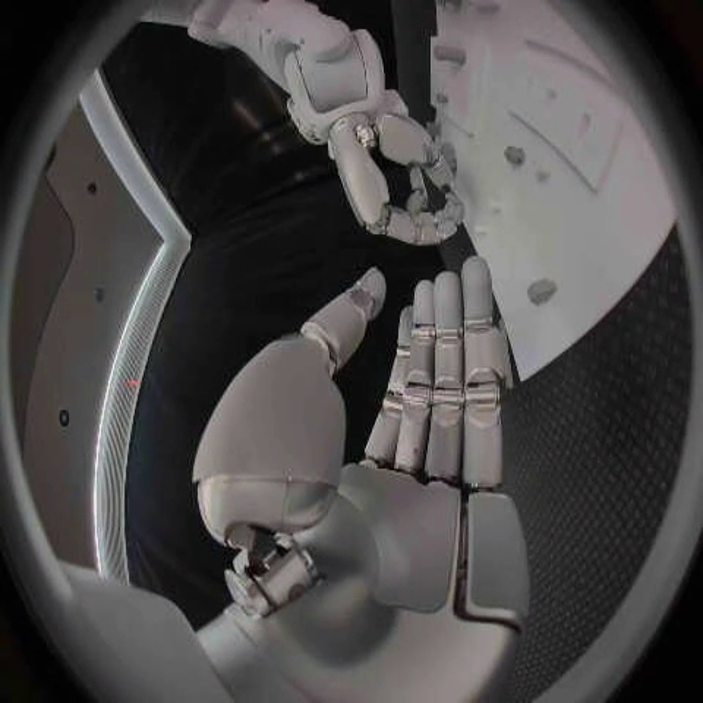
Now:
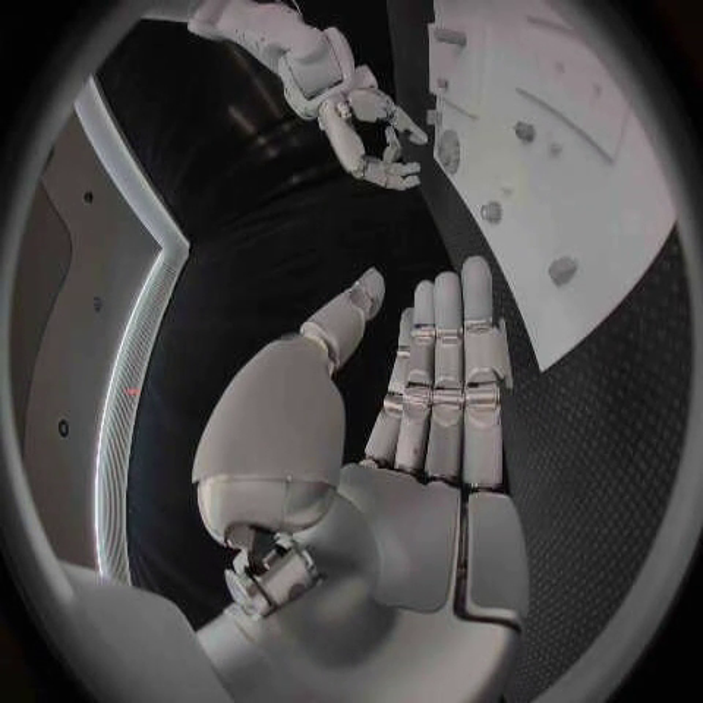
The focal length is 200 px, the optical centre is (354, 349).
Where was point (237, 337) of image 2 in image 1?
[238, 333]
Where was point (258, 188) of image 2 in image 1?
[261, 184]
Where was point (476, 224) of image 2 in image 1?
[469, 238]
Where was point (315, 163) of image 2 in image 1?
[319, 161]
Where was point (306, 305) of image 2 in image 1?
[306, 303]
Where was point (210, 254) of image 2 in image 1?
[211, 248]
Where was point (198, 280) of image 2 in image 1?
[199, 274]
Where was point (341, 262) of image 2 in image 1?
[341, 262]
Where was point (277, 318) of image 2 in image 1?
[277, 315]
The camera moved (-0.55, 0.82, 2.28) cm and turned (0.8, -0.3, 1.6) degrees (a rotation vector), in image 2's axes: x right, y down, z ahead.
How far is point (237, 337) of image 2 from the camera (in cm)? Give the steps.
In image 1: (238, 333)
Lens distortion: too large to triangulate
Estimated depth ≈ 85.6 cm
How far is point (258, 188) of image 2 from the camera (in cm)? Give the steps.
In image 1: (261, 184)
Lens distortion: too large to triangulate
Estimated depth ≈ 120.4 cm
